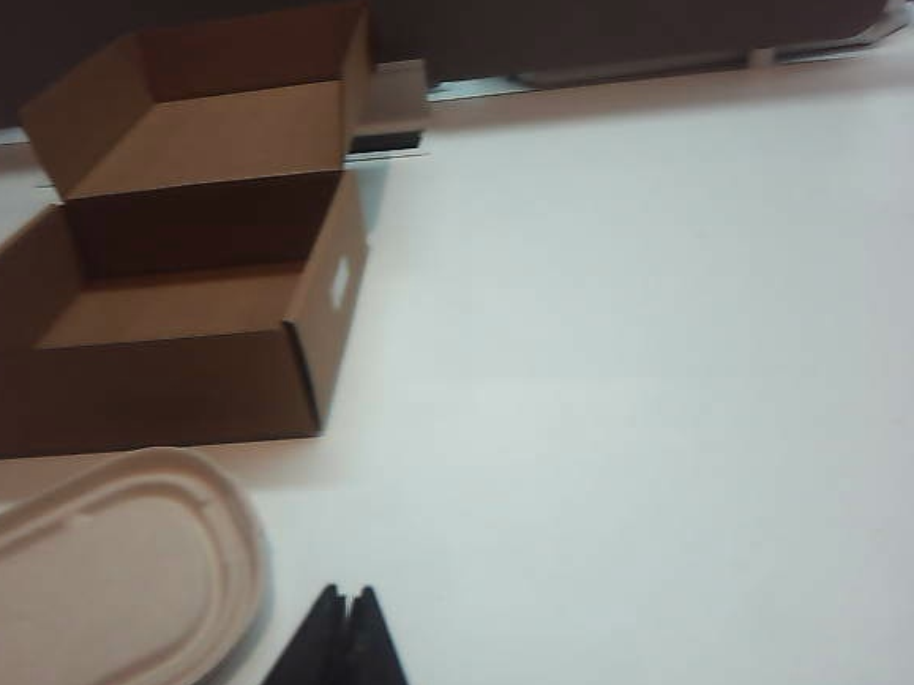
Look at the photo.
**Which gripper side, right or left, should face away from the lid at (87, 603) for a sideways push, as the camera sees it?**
Right

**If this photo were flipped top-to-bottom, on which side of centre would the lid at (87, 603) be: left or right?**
Left

